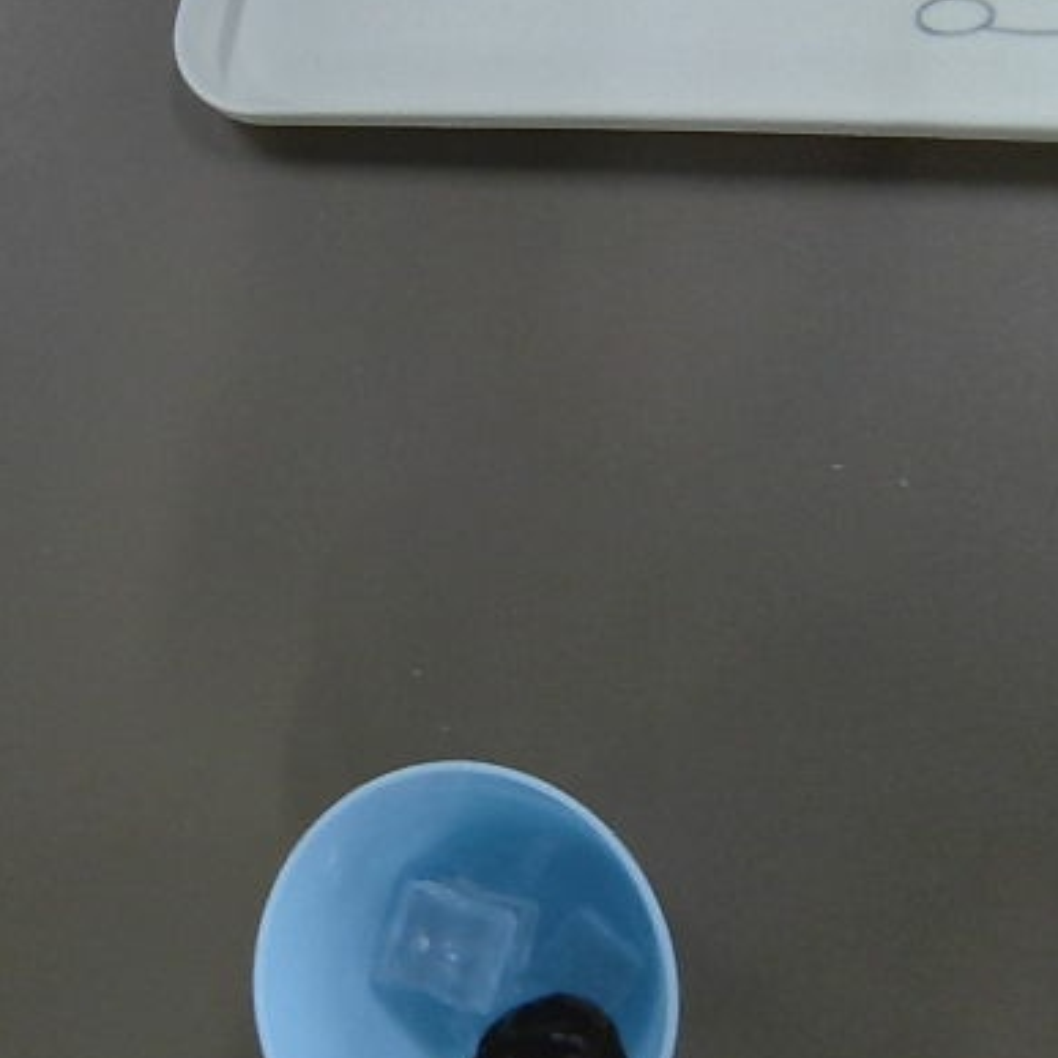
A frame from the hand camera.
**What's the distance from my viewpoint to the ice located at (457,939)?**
Somewhere near 11.1 in.

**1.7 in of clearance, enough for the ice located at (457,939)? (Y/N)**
Y.

